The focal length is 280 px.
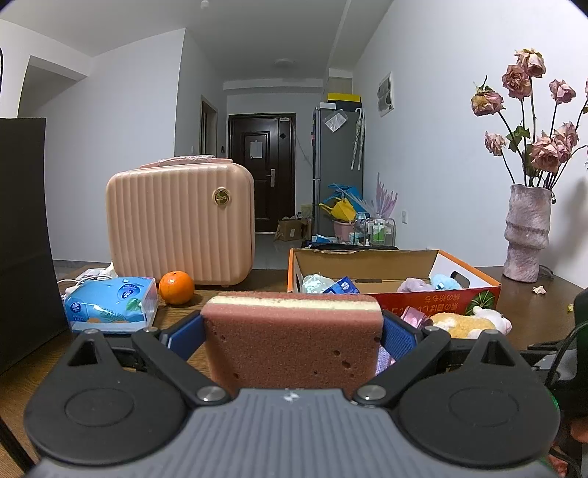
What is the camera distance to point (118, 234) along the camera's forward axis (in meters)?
0.475

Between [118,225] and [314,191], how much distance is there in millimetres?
2815

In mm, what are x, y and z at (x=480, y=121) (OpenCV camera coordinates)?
(826, -548, 905)

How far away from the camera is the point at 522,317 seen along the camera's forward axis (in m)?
0.358

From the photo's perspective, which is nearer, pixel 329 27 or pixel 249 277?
pixel 249 277

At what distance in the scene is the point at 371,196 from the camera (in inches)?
105.67

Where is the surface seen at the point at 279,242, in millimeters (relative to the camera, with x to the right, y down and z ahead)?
(-194, -57, 4216)

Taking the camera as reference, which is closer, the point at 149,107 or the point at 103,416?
the point at 103,416

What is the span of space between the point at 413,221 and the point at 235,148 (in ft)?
12.261

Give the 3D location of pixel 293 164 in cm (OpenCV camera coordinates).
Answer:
(2.2, -141.9, 467.4)

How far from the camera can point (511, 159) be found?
29.56 inches

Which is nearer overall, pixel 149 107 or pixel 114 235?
pixel 114 235

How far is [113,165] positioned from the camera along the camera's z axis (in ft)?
8.010

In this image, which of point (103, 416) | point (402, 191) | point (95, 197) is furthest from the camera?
point (95, 197)

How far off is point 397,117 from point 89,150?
3.196 m

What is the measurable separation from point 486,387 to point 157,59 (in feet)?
10.920

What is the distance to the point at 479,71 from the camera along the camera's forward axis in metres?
0.817

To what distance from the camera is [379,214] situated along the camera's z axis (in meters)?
2.416

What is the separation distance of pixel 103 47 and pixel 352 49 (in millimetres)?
3010

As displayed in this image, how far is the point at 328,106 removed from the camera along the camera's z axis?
282.9 cm

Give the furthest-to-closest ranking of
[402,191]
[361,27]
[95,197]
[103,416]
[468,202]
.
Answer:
1. [95,197]
2. [361,27]
3. [402,191]
4. [468,202]
5. [103,416]

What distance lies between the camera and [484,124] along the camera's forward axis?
0.885 metres

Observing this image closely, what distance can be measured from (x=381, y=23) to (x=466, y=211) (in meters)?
2.053
